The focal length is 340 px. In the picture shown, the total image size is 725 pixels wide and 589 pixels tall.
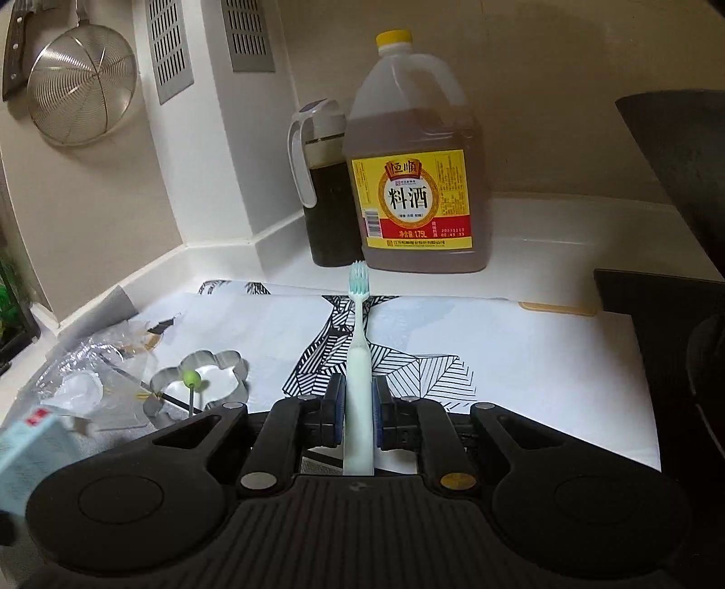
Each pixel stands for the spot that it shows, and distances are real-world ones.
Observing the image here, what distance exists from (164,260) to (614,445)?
0.490 meters

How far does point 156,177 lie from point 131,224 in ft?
0.246

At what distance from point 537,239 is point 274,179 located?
0.327 metres

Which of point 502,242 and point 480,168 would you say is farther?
point 502,242

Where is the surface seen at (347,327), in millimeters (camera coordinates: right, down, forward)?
(-9, 18, 241)

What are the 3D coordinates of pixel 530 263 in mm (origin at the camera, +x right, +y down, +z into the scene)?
(174, -40, 317)

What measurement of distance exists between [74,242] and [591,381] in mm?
491

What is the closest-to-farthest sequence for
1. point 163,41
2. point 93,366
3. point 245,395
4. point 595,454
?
point 595,454 → point 245,395 → point 93,366 → point 163,41

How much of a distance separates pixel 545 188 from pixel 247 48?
398 mm

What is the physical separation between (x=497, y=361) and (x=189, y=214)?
16.03 inches

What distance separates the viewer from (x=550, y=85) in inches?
10.74

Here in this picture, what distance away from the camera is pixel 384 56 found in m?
0.266

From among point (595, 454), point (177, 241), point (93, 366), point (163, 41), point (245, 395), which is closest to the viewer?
point (595, 454)

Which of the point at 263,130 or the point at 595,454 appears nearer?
the point at 595,454

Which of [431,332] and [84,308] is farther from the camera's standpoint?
[84,308]

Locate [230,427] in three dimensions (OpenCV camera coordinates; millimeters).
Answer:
(-31, 30, 74)

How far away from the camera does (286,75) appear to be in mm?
382

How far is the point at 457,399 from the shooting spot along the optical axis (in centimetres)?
16.5

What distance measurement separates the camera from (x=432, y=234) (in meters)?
0.312

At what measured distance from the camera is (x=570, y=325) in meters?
0.181

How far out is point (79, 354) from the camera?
0.798ft

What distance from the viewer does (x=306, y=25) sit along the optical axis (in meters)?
0.340

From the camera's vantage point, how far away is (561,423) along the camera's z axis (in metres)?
0.131
